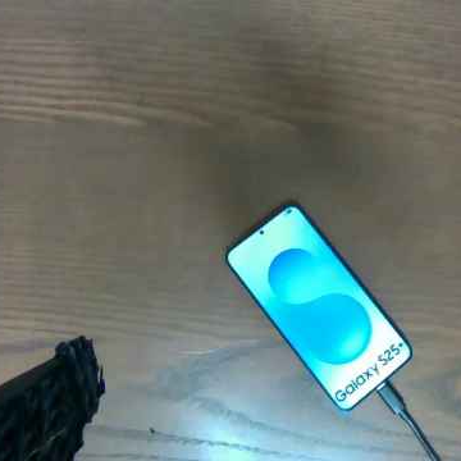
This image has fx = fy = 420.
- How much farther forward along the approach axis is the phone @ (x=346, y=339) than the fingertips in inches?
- Estimated 7.3 inches.
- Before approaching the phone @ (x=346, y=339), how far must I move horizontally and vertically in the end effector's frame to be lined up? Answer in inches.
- Shift 1.6 inches right and 5.9 inches down.
